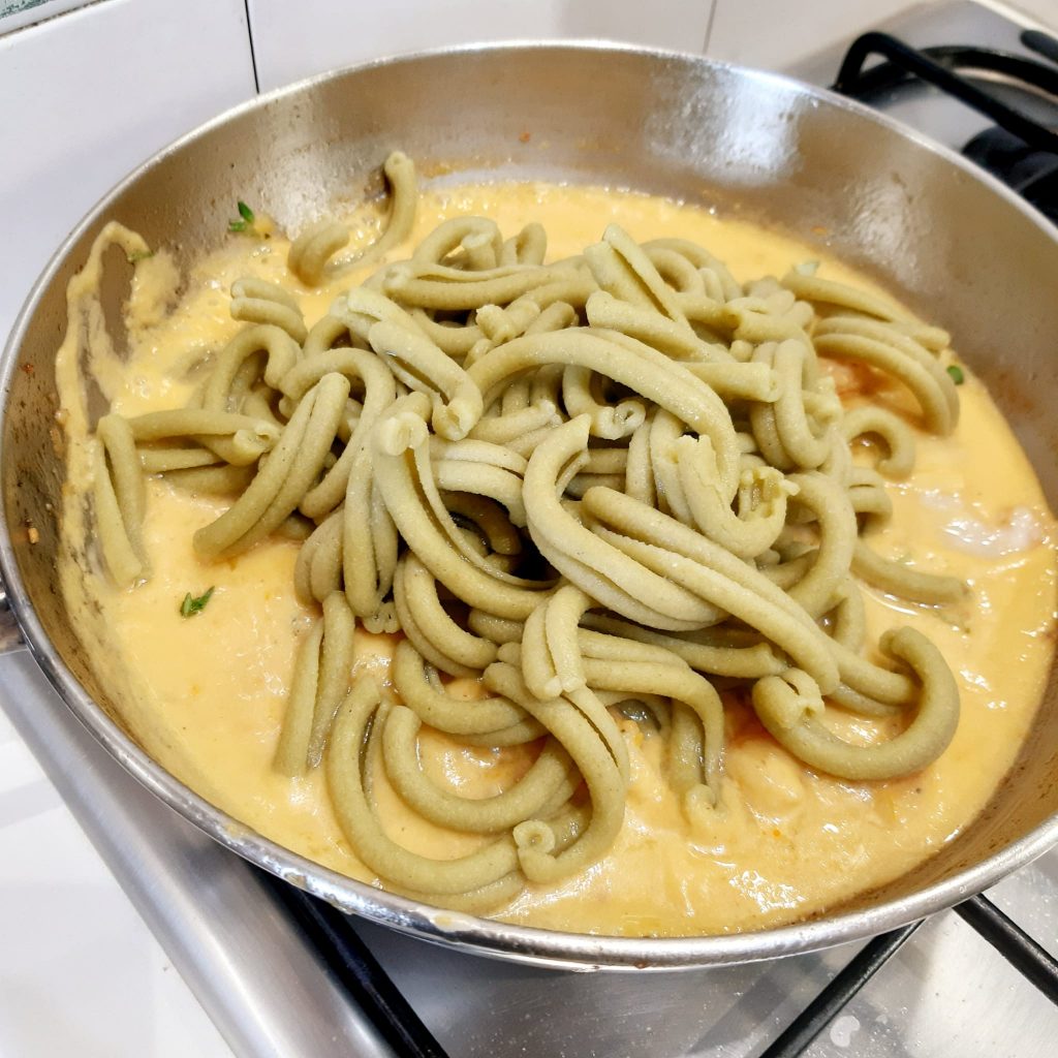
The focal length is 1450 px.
the point at (787, 744)-to-point at (957, 176) depth gap (mm) = 92
farther from camera (the point at (145, 42) vs the green pasta) = point at (145, 42)
sensor-to-point at (687, 640) distance (mm) = 331
the point at (787, 744) distance from the green pasta at pixel (558, 527) (mm) = 73
